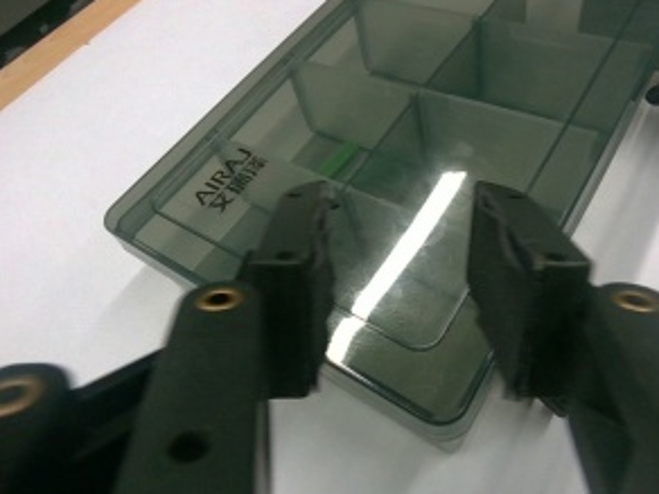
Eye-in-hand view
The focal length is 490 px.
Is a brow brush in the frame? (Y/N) N
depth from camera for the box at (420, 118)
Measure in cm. 17.9 cm
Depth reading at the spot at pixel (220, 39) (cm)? 31.4 cm
